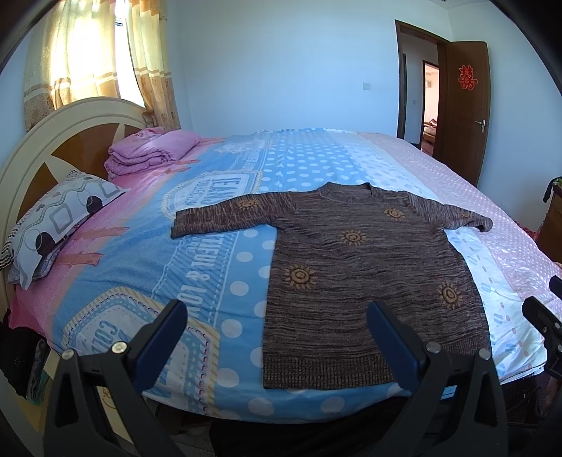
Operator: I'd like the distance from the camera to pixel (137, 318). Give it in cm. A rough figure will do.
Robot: 27
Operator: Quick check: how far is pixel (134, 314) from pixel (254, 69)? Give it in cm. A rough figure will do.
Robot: 245
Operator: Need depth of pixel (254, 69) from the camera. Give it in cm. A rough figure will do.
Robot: 177
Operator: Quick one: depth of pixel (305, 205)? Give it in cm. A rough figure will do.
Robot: 52
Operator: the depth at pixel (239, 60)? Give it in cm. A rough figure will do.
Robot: 170
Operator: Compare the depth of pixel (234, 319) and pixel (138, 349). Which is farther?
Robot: pixel (234, 319)
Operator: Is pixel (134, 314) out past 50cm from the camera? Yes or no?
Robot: no
